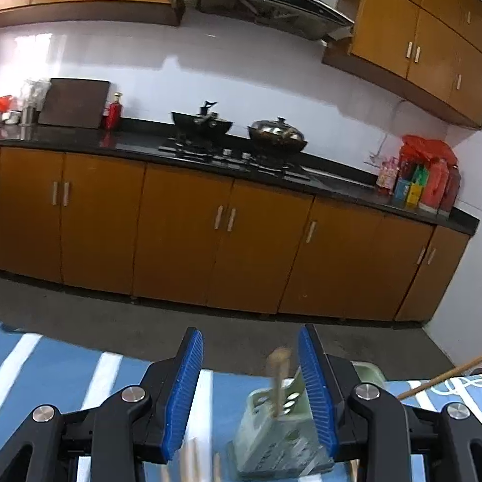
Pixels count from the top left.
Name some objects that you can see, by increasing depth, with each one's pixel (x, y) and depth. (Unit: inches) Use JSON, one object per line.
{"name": "light green plastic holder", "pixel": [264, 446], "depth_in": 9.6}
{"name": "wooden kitchen cabinet", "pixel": [101, 197], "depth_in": 48.2}
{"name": "wooden kitchen cabinet", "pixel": [182, 215], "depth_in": 52.4}
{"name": "black gas stove", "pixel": [194, 150], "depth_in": 55.0}
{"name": "wooden kitchen cabinet", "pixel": [262, 227], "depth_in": 55.8}
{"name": "dark cutting board", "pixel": [73, 102], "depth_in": 56.2}
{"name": "silver lidded pot", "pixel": [277, 136], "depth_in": 56.4}
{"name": "wooden kitchen cabinet", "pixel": [337, 236], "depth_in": 59.2}
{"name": "red bottle", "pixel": [112, 120], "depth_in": 59.5}
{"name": "wooden kitchen cabinet", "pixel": [446, 247], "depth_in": 65.2}
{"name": "wooden kitchen cabinet", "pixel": [380, 283], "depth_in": 66.1}

